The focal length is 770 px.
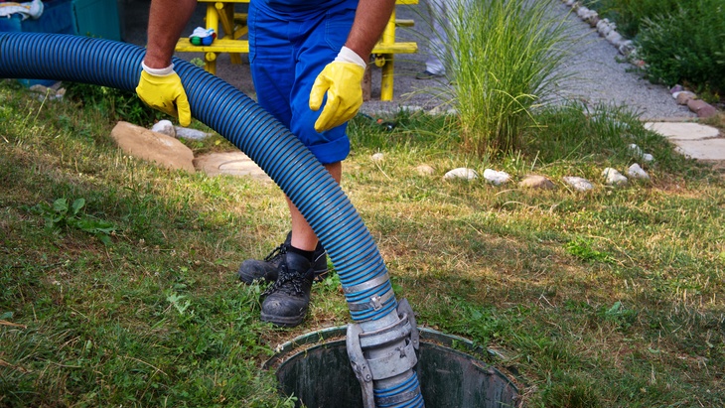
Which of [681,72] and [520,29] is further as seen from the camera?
[681,72]

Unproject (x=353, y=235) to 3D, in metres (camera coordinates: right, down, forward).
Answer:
(-0.03, 0.09, 2.14)

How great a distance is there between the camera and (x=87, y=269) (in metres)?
2.59

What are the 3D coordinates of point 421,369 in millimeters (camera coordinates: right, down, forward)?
(200, 560, 2590)

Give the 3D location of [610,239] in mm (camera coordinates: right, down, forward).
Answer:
(1134, 164, 3510)

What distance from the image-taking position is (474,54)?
169 inches

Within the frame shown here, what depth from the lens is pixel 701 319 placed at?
2.77 m

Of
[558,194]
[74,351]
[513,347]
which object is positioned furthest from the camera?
[558,194]

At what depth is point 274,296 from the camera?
2570mm

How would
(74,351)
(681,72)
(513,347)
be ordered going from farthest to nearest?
(681,72)
(513,347)
(74,351)

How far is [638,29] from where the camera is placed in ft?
26.9

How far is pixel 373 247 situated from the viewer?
2.18 m

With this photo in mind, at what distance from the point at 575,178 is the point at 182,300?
8.33 feet

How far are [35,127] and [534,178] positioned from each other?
2623 mm

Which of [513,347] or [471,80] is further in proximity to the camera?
[471,80]

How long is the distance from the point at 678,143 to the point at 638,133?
0.43 m

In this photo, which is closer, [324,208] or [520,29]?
[324,208]

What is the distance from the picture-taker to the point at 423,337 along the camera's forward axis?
2580 millimetres

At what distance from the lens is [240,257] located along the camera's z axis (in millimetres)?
3049

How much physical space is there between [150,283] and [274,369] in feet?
1.84

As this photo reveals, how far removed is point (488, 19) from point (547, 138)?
89 centimetres

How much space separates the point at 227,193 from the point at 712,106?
420cm

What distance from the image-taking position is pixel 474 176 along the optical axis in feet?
13.9
